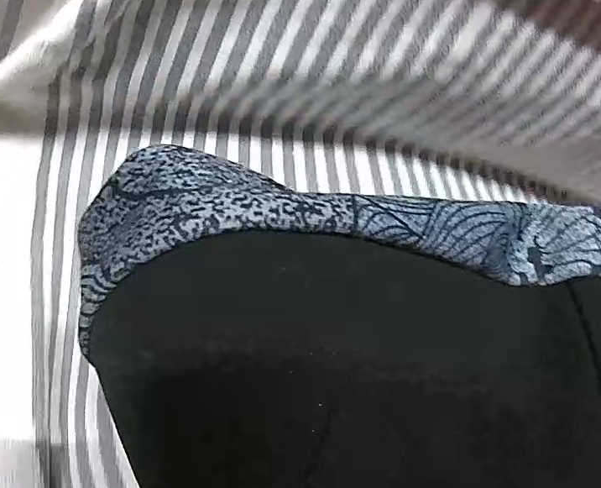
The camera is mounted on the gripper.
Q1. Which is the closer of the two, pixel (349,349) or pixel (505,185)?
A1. pixel (349,349)

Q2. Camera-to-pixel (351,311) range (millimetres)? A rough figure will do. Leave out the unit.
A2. 139

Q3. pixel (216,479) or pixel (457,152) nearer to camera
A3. pixel (216,479)

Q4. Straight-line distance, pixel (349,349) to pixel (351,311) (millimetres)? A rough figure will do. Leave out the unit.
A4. 13

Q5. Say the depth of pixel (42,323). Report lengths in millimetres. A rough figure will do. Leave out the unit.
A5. 205

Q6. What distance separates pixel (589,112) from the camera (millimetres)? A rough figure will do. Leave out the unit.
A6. 269

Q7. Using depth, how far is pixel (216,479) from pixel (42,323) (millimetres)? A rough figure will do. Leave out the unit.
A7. 142

